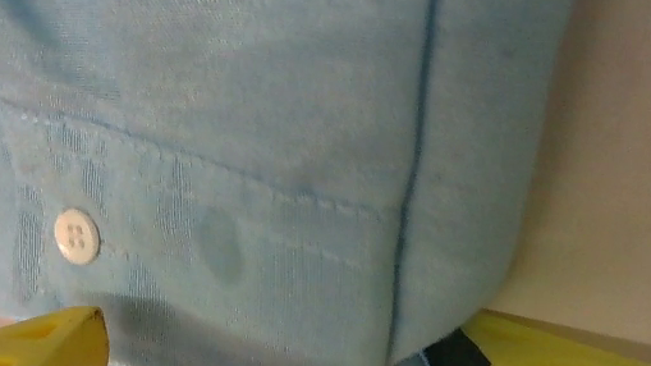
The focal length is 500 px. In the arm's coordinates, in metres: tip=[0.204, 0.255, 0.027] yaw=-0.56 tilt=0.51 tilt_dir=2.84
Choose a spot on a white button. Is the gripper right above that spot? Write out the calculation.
White button: pixel (74, 229)
Where the gripper would land: (268, 332)
Gap right in the image ≈ -0.039 m
Gap up in the image ≈ 0.013 m
Image right, in the arm's axes = (cos(yaw), sin(yaw)) = (cos(-0.56), sin(-0.56)) = (0.847, -0.531)
Image up, in the arm's axes = (-sin(yaw), cos(yaw)) = (0.531, 0.847)
Move = gap right · image right + gap up · image up = -0.039 · (0.847, -0.531) + 0.013 · (0.531, 0.847) = (-0.026, 0.032) m
New position = tip + move = (0.204, 0.255) + (-0.026, 0.032) = (0.178, 0.287) m
Length of the move = √((-0.026)² + 0.032²) = 0.041 m
Lined up (within 0.02 m)? 0.041 ≥ 0.02, so no
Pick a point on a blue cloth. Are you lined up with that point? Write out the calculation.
Blue cloth: pixel (270, 56)
Where the gripper would land: (268, 332)
Gap right in the image ≈ 0.000 m
Gap up in the image ≈ 0.055 m
Image right, in the arm's axes = (cos(yaw), sin(yaw)) = (cos(-0.56), sin(-0.56)) = (0.847, -0.531)
Image up, in the arm's axes = (-sin(yaw), cos(yaw)) = (0.531, 0.847)
Move = gap right · image right + gap up · image up = 0.000 · (0.847, -0.531) + 0.055 · (0.531, 0.847) = (0.029, 0.047) m
New position = tip + move = (0.204, 0.255) + (0.029, 0.047) = (0.233, 0.302) m
Length of the move = √(0.029² + 0.047²) = 0.055 m
Lined up (within 0.02 m)? 0.055 ≥ 0.02, so no
